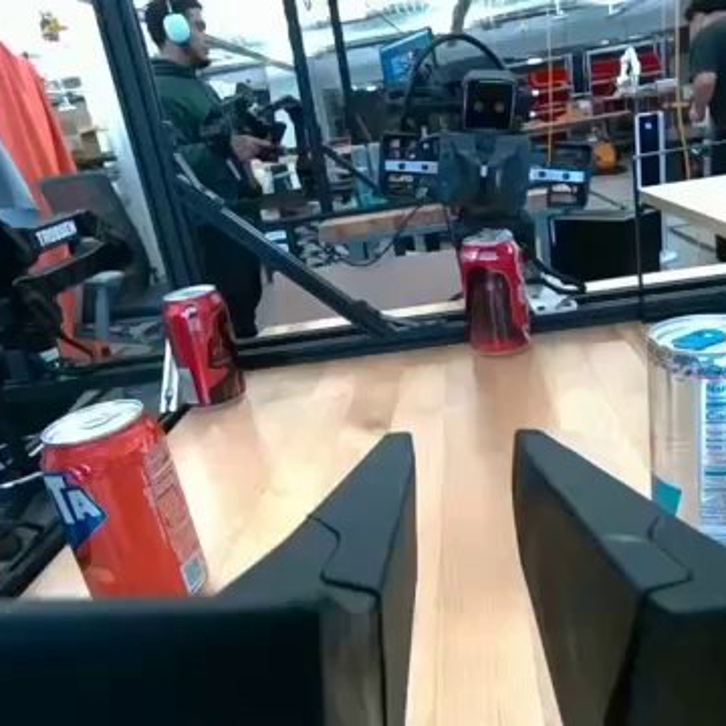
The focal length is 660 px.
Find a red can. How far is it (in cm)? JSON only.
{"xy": [194, 313], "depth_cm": 66.7}
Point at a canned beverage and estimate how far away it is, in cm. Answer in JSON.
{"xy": [491, 263], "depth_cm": 66.1}
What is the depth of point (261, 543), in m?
0.439
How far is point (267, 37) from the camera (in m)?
2.570
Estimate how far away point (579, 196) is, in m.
0.567
